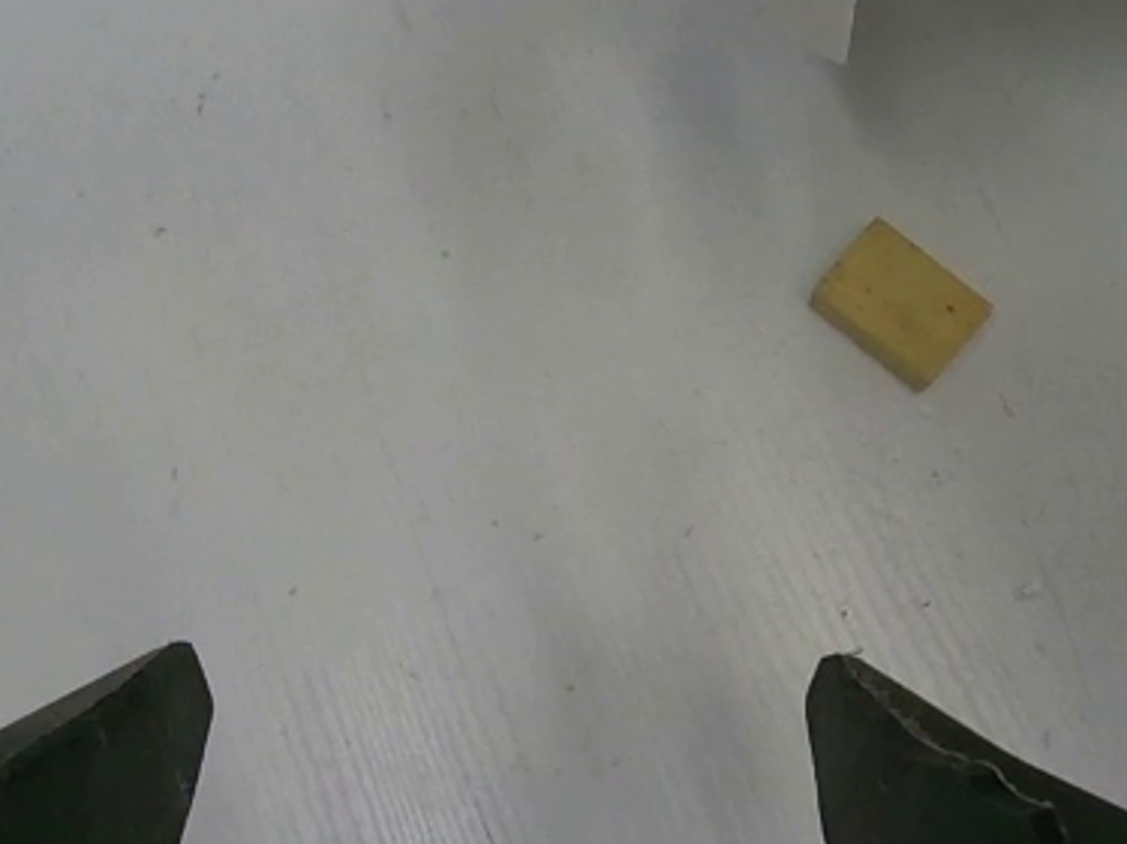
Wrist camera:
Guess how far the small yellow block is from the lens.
0.251 m
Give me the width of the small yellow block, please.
0.031 m
